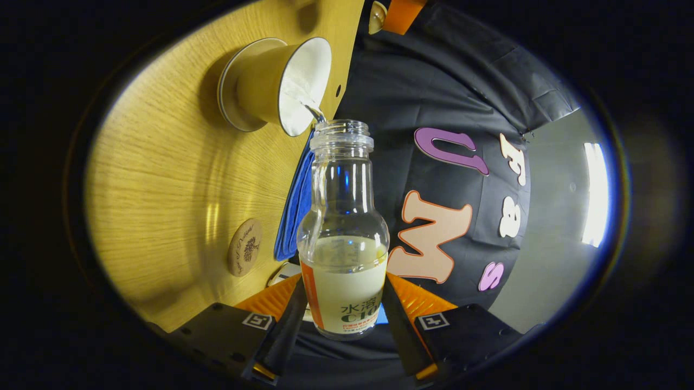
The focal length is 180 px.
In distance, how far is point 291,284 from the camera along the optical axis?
110mm

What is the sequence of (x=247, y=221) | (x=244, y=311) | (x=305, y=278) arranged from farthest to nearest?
(x=247, y=221) > (x=305, y=278) > (x=244, y=311)

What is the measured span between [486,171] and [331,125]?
82.4cm

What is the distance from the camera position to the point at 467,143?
623 mm

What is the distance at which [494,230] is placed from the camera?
1.997ft

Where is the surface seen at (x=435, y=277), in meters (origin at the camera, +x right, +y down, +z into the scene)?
(0.346, 0.352, 0.560)

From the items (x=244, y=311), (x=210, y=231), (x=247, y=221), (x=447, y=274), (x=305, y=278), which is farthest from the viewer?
(x=447, y=274)

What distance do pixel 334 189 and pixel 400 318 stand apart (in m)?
0.10

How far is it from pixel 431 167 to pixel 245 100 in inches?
26.22

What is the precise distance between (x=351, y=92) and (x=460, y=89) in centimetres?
65.0

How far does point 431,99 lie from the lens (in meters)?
0.64

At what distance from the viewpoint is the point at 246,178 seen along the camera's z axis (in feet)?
0.59

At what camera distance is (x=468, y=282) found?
1.873 ft

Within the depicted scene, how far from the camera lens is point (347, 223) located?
0.308ft

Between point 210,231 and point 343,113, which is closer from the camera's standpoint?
point 210,231

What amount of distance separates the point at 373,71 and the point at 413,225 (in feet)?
2.74

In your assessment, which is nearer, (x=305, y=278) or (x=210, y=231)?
(x=305, y=278)

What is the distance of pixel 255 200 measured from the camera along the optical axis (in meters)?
0.22

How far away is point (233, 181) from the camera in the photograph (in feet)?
0.50

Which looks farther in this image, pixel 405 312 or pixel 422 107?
pixel 422 107

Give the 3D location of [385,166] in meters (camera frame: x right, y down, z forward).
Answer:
(0.135, -0.135, 0.603)

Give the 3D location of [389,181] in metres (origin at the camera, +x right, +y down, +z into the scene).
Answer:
(0.147, -0.074, 0.598)

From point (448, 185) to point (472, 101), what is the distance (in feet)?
2.15
